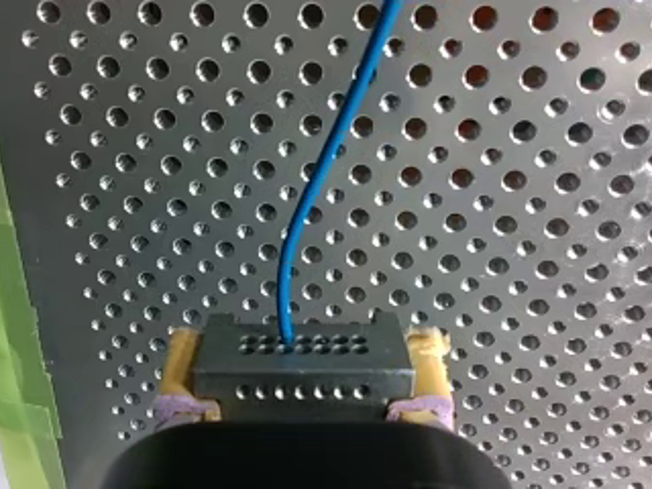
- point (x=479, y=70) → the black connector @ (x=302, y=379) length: 16.0cm
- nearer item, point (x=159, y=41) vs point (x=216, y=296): point (x=159, y=41)
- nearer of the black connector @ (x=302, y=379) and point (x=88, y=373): the black connector @ (x=302, y=379)
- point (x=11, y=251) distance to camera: 29.0cm
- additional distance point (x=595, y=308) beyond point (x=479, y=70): 4.4cm
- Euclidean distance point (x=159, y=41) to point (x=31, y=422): 24.3cm
